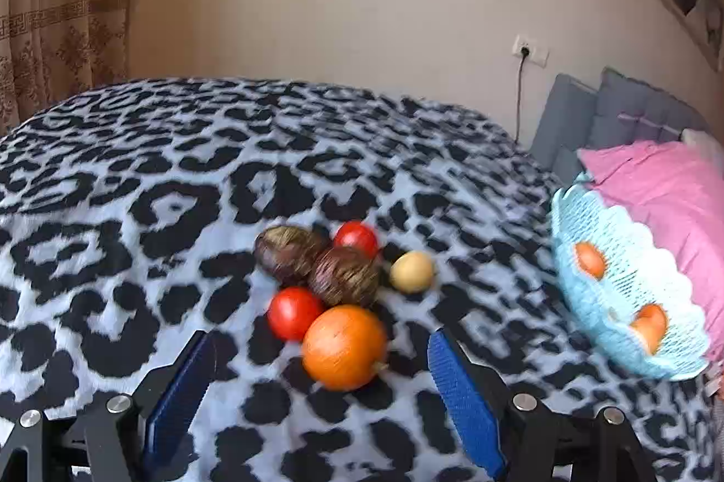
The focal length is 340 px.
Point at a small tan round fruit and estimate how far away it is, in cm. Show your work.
Pixel: (412, 274)
Edge pixels: (390, 272), (434, 272)
Size in the image = 434 − 390 = 44 px
Real size ≈ 2.8 cm
Depth = focal length × real size ÷ size in the image = 340 × 2.8 ÷ 44 = 21.6 cm
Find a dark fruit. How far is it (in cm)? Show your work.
Pixel: (345, 274)
Edge pixels: (310, 276), (378, 276)
Size in the image = 378 − 310 = 68 px
Real size ≈ 3.8 cm
Depth = focal length × real size ÷ size in the image = 340 × 3.8 ÷ 68 = 19.0 cm
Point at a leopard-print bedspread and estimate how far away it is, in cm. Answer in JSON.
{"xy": [63, 271], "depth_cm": 17.0}
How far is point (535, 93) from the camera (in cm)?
110.2
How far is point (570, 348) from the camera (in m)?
0.189
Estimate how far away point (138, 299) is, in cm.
17.1
